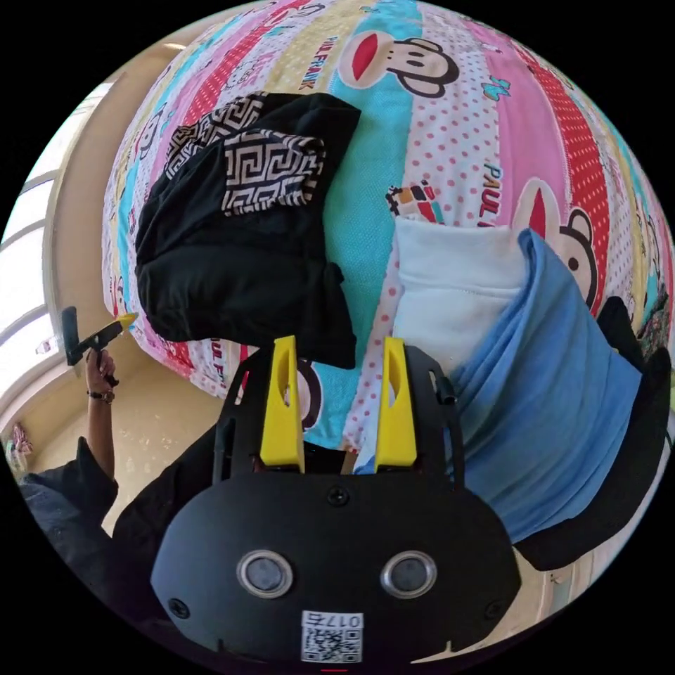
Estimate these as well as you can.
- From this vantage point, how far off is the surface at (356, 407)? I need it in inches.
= 10
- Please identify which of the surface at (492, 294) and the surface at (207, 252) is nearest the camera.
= surface at (492, 294)
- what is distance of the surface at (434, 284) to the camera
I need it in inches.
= 5
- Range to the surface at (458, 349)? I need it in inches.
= 5
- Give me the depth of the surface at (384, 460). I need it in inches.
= 2
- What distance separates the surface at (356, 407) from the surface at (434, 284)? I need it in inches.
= 7
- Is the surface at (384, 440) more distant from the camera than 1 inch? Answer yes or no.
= Yes
